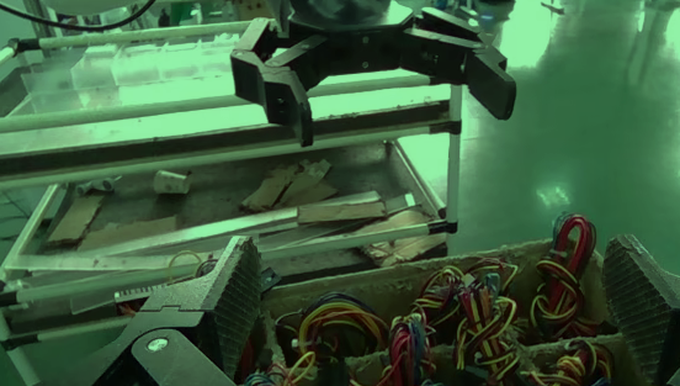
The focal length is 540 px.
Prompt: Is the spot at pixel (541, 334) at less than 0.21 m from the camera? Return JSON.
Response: {"answer": false}

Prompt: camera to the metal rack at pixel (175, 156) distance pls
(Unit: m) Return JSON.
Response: {"answer_m": 1.20}

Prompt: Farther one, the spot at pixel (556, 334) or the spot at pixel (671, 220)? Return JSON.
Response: {"answer": "spot at pixel (671, 220)"}

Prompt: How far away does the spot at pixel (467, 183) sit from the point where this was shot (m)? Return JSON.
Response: {"answer_m": 2.37}

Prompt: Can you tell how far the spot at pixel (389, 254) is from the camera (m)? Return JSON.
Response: {"answer_m": 1.46}

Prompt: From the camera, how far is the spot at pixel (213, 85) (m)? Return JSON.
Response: {"answer_m": 1.41}

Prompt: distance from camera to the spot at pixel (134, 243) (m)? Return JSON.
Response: {"answer_m": 1.46}

